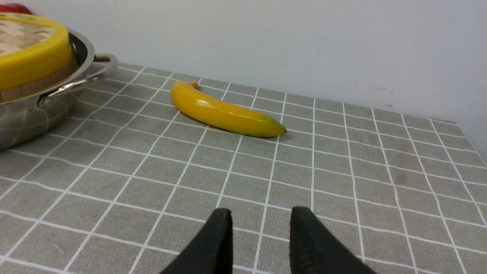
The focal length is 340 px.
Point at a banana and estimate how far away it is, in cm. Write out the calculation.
Location: (223, 115)
Opposite edges: (171, 89), (273, 136)
Apparent span = √((273 - 171)² + (136 - 89)²) = 112 px
Actual span ≈ 16.7 cm
Depth = focal length × actual span / apparent span = 340 × 16.7 / 112 = 50.7 cm
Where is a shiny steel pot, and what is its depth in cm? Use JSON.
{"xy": [32, 113], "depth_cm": 36.7}
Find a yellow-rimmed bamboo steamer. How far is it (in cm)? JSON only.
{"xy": [48, 56], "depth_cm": 37.3}
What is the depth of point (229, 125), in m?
0.47
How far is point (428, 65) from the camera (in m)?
0.55
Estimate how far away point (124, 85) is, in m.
0.56
